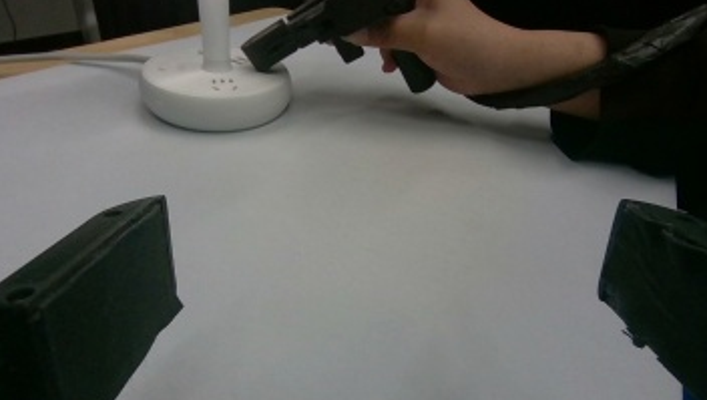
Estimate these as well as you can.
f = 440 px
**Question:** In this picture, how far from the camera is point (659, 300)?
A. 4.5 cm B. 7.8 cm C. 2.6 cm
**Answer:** B

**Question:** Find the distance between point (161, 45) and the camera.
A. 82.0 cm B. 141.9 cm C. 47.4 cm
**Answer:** C

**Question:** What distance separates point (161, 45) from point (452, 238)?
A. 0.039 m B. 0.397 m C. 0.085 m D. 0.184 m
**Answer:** B

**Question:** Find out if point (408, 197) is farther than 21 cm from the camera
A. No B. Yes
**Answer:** B

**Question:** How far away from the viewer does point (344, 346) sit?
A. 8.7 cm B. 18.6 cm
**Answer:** B

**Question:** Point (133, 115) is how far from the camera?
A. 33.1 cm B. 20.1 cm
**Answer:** A

